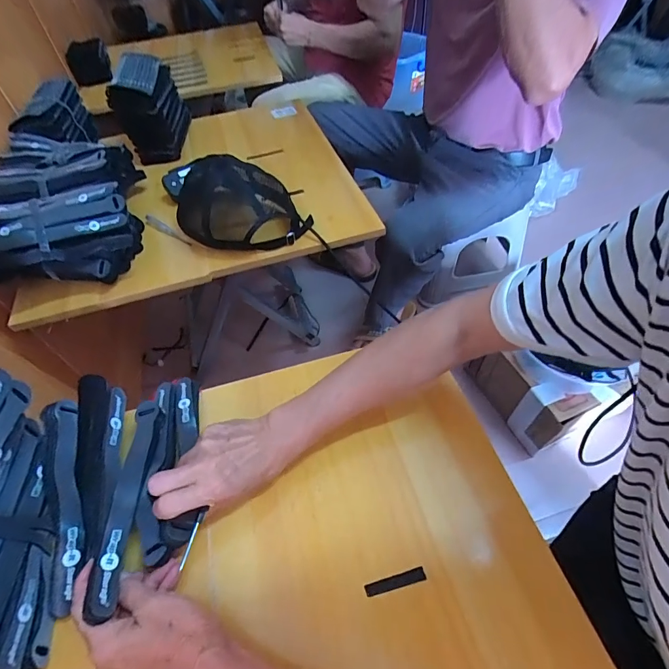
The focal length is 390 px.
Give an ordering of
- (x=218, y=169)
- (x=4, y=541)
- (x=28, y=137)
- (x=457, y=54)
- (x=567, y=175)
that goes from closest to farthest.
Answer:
1. (x=4, y=541)
2. (x=218, y=169)
3. (x=28, y=137)
4. (x=457, y=54)
5. (x=567, y=175)

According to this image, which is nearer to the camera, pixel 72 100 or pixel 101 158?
pixel 101 158

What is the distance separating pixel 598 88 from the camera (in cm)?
207.0

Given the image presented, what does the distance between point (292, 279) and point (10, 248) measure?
78.4 centimetres

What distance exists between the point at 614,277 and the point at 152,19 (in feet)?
9.007

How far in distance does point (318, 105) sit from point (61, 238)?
2.548 feet

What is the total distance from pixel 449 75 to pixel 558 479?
0.956 metres

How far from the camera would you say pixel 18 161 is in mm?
673

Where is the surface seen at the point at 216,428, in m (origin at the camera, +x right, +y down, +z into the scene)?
(-0.112, 0.089, 0.365)

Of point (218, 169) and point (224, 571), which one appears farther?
point (218, 169)

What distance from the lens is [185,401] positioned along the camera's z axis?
449mm

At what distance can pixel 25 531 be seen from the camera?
34.4 cm

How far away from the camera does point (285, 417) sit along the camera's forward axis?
372mm

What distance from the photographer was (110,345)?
107.5 centimetres

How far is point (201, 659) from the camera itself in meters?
0.273

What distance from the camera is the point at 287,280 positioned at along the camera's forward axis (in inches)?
48.72

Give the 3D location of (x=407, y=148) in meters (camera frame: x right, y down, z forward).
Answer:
(0.185, -0.470, 0.975)

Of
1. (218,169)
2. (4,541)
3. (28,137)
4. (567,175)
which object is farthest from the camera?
(567,175)

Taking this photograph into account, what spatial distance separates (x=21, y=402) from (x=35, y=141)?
2.085 ft

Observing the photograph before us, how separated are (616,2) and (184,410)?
2.792 ft

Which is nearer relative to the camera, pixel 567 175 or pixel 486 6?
pixel 486 6

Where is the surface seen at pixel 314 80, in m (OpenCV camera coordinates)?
(-0.059, -0.749, 1.137)

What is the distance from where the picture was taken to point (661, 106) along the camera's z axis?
202.1 centimetres
